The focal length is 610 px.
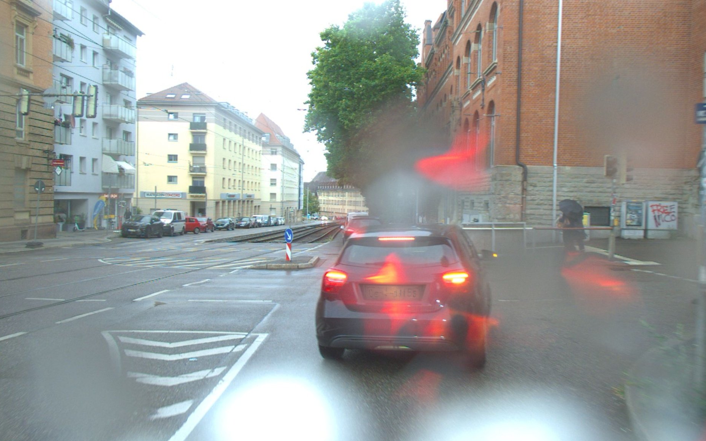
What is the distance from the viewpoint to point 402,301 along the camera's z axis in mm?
5835

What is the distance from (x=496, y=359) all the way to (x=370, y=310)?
127 centimetres

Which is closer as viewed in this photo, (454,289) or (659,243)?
(454,289)

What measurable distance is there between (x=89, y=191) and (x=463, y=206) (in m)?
29.7

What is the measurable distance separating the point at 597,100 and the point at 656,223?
209 inches

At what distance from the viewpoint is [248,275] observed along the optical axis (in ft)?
52.3

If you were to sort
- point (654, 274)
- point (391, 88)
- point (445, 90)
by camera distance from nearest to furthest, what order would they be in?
point (654, 274), point (391, 88), point (445, 90)

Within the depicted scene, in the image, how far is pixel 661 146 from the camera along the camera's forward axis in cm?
2512

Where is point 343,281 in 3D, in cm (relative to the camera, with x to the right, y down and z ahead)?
(-10, 56, 597)

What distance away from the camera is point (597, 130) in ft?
82.6

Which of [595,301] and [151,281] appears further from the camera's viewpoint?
[151,281]

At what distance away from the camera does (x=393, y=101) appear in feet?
161

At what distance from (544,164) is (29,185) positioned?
26.4 meters

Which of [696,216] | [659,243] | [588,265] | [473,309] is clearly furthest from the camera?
[696,216]

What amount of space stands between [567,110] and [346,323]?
21711mm

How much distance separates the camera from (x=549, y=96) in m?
25.1

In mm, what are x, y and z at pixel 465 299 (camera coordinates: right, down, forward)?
(1049, 702, 5738)

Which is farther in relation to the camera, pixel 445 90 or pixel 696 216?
pixel 445 90

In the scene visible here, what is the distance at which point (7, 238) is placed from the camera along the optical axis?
99.9ft

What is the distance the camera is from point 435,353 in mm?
5685

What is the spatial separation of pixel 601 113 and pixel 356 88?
25.9m

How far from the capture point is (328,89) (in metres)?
55.5

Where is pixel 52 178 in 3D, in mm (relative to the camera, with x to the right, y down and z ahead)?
(-16817, -2266, 34347)
